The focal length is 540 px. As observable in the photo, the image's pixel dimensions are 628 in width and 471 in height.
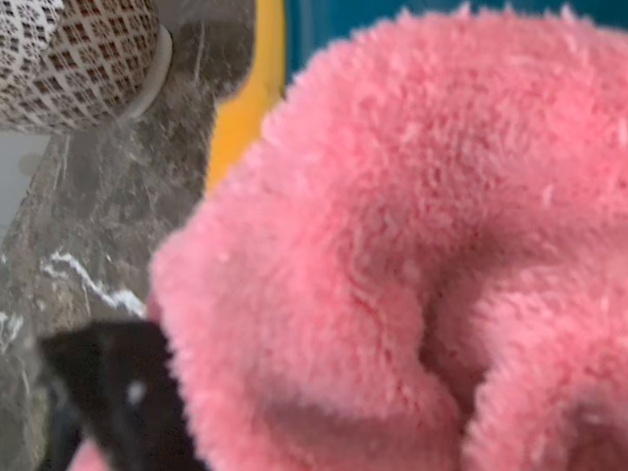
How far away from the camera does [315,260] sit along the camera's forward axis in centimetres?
7.3

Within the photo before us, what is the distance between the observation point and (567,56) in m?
0.068

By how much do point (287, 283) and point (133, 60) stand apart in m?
0.255

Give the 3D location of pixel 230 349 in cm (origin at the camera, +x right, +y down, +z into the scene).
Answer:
(-1.0, 1.4, 7.6)

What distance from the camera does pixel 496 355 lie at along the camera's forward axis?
7.2cm

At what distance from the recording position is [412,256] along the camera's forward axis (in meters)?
0.075

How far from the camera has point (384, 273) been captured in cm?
7.3

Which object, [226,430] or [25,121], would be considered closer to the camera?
[226,430]

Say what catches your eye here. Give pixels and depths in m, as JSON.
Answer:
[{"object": "patterned bowl", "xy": [63, 22], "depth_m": 0.267}, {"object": "fluffy pink cloth", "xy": [530, 264], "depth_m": 0.072}]

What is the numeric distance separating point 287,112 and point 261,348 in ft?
0.098

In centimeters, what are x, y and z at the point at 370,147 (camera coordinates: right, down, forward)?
(0.8, -1.1, 7.3)

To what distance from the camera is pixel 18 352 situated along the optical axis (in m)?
0.377

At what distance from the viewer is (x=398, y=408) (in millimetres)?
72

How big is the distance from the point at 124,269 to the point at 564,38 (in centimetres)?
27.4

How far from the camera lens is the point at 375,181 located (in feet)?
0.239

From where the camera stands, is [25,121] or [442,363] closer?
[442,363]

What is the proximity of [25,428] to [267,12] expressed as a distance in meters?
0.298

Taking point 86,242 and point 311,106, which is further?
point 86,242
